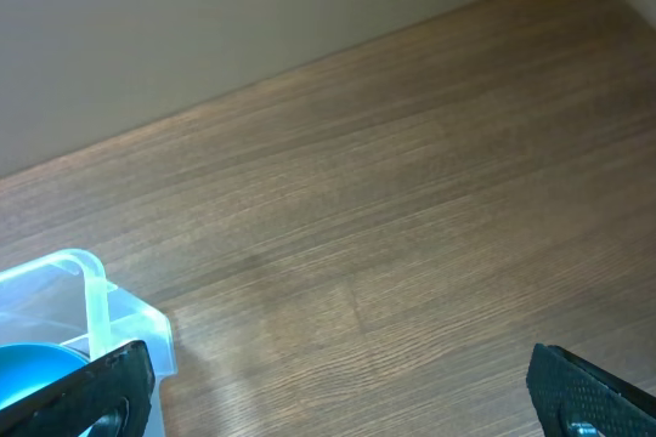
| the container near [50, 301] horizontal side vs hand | left |
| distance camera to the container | 314 millimetres |
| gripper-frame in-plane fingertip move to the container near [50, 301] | 243 millimetres to the left; 121 millimetres down |
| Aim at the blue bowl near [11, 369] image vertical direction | down |
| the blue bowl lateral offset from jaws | 288 millimetres to the left |
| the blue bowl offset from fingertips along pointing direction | 173 millimetres |
